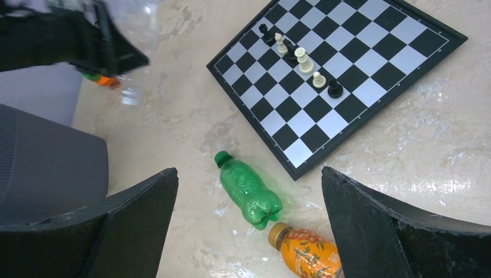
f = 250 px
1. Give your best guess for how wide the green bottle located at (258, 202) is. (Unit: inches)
2.2 in
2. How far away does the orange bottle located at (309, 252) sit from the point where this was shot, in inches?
12.8 in
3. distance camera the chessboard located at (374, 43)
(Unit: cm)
39.8 cm
